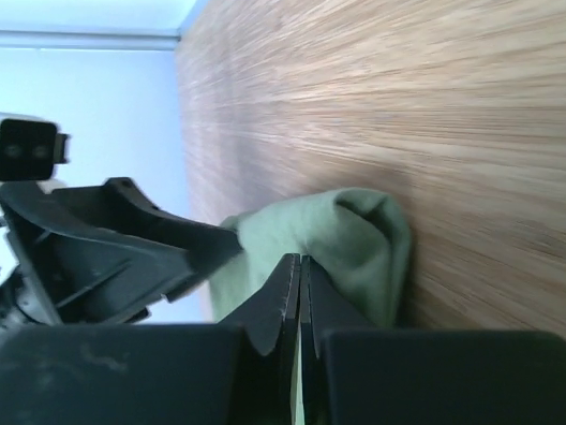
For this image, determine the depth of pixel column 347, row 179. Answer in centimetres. 15.4 centimeters.
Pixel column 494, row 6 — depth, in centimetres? 8.2 centimeters.
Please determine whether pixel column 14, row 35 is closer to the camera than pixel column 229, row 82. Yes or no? No.
